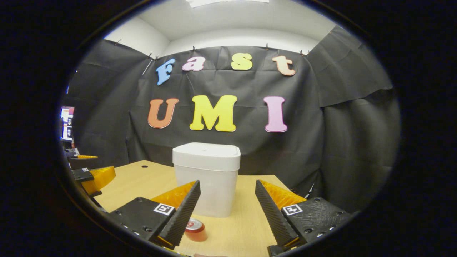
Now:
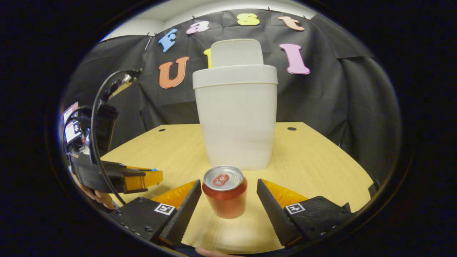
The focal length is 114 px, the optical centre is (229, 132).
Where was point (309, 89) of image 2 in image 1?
[284, 145]
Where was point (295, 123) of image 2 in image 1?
[266, 176]
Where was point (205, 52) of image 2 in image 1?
[193, 99]
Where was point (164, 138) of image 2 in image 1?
[145, 177]
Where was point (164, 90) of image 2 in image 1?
[150, 128]
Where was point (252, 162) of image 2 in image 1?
[215, 216]
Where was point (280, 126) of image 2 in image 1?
[250, 180]
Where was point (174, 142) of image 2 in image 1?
[154, 184]
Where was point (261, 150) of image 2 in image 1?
[222, 211]
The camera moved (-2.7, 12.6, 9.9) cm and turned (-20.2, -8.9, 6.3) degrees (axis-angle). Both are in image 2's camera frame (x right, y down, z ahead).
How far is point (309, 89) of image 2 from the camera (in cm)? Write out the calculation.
Same point in image 1: (284, 145)
Lens distortion: too large to triangulate
Depth by eye ≈ 56.3 cm
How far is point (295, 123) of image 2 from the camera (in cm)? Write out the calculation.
Same point in image 1: (266, 176)
Lens distortion: too large to triangulate
Depth by eye ≈ 66.4 cm
